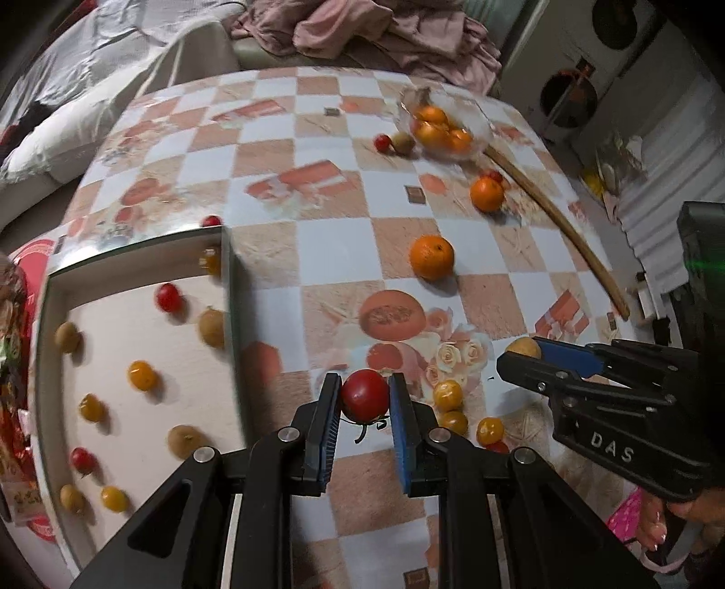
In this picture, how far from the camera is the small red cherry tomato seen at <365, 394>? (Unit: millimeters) Roughly 109 millimeters.
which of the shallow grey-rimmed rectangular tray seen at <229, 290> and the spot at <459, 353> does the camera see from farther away The spot at <459, 353>.
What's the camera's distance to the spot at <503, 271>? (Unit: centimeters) Roughly 25.1 centimeters.
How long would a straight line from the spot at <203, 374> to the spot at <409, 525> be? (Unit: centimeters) Roughly 18.3 centimeters.
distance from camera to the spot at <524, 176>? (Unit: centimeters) Roughly 31.2 centimeters.
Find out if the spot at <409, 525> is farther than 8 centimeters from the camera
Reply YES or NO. YES.
